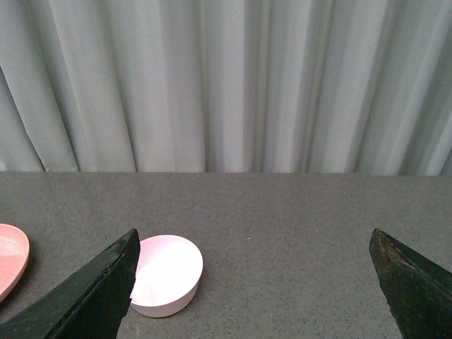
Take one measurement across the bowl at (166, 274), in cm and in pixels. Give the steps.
Physical size ≈ 11.5 cm
Edges: (159, 317), (175, 235)
Size in pixels = √((175 - 159)² + (317 - 235)²) = 84 px
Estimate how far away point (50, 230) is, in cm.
52.7
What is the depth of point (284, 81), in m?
0.610
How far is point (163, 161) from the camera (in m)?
0.694
